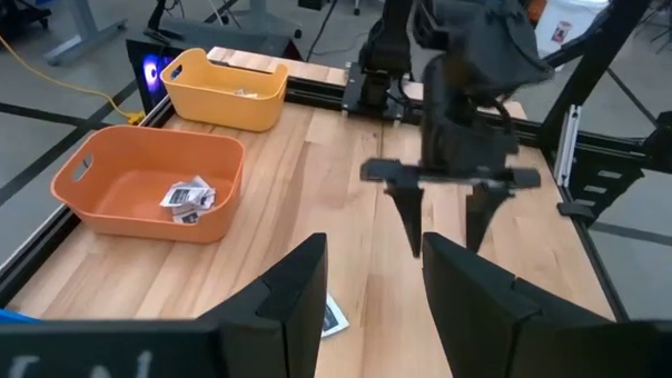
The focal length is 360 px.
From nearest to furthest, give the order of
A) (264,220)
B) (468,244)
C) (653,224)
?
(468,244) → (264,220) → (653,224)

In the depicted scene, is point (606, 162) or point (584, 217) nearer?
point (584, 217)

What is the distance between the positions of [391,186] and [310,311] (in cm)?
28.2

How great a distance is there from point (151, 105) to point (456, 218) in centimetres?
126.9

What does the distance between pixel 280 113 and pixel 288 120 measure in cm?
2.1

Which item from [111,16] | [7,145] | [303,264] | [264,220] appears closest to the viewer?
[303,264]

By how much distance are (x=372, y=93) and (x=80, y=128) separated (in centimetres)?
181.3

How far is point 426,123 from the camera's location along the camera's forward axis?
1.185 ft

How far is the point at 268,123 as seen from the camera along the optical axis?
2.121ft

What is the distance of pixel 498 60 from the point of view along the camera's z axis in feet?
0.94

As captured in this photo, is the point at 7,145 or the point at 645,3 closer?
the point at 645,3

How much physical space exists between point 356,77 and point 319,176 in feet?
1.01

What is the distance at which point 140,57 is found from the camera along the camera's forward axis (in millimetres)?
1257

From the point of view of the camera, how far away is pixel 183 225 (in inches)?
17.02

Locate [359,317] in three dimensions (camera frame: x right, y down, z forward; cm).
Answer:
(2.8, 15.2, 42.6)

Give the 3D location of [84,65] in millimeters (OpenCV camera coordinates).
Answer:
(-1593, -785, 2292)

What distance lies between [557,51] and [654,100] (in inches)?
130.66

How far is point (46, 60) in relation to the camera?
2.26 m

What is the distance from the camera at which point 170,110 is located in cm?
65.6

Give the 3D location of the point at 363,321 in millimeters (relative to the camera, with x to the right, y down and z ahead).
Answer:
(32, 156, 422)

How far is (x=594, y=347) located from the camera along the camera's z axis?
0.139ft

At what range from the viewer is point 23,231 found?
54.99 inches

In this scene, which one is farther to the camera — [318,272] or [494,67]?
[494,67]
